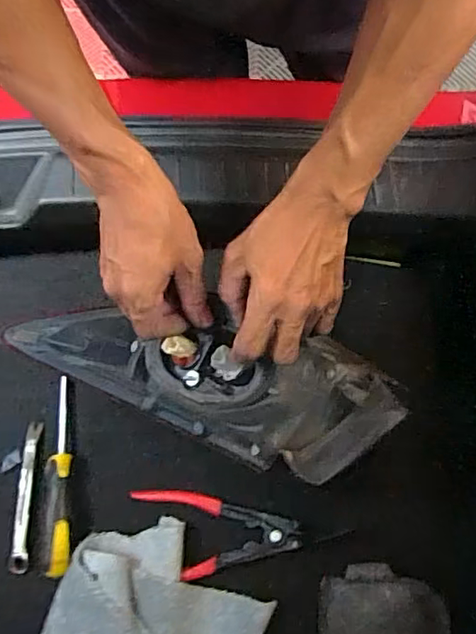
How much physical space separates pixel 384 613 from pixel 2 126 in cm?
63.6

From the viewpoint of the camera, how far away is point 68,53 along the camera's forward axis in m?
0.388

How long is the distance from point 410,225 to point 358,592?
38.9cm

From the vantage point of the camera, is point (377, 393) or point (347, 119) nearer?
point (347, 119)

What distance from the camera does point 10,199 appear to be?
621mm

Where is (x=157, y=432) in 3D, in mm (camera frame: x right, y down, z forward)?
(-82, 125, 607)

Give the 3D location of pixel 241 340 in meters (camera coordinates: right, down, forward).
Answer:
(0.006, 0.018, 0.422)

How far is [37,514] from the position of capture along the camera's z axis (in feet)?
1.906

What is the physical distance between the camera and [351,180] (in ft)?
1.276

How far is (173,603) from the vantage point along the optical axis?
0.534m

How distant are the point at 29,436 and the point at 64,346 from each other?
13.2cm

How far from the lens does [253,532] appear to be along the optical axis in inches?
21.61

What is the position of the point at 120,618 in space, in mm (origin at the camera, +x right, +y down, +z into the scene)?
(-104, 279, 526)

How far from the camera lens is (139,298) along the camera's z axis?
433 millimetres

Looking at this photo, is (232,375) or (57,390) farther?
(57,390)

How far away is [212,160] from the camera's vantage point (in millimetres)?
562

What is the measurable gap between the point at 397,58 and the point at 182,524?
1.547 feet

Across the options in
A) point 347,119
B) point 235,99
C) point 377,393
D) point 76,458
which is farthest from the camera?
point 235,99

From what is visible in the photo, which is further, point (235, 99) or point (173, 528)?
point (235, 99)

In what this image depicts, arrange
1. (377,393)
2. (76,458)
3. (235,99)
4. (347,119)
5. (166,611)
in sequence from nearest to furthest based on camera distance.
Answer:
(347,119) < (377,393) < (166,611) < (76,458) < (235,99)

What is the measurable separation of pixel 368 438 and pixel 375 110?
0.252 metres

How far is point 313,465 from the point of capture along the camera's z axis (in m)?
0.438

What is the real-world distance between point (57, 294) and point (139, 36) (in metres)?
0.297
